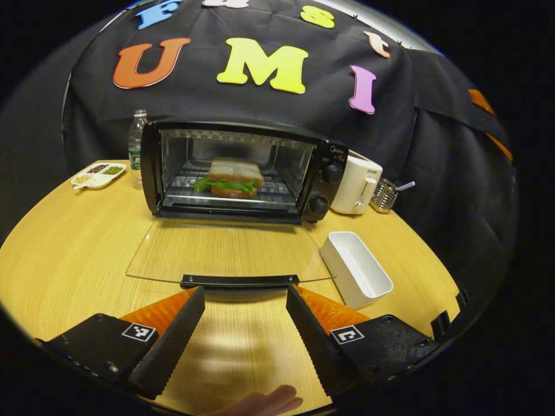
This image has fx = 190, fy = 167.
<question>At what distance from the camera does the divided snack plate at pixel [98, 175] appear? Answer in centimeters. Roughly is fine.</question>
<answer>Roughly 30cm.</answer>
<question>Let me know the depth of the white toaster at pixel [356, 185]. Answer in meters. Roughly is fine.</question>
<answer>Roughly 0.39m.</answer>
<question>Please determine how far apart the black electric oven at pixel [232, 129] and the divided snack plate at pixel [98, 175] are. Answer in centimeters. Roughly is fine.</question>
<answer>Roughly 41cm.</answer>
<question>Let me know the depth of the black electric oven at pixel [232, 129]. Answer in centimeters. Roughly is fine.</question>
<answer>Roughly 23cm.</answer>
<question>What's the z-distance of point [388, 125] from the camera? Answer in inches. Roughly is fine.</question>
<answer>Roughly 26in.</answer>
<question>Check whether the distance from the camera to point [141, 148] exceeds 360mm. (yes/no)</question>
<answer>No.</answer>
